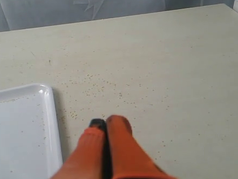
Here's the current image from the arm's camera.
the tray near column 13, row 121 depth (inches):
15
closer: the surface at column 147, row 16 or the surface at column 173, row 153:
surface at column 173, row 153
the surface at column 86, row 19 or the surface at column 32, row 44 farther away:
surface at column 86, row 19
the surface at column 63, row 51 distance to camera (inches):
22
depth at the surface at column 173, row 122 (inches):
15
distance from camera to the surface at column 34, row 128 (inches):
15
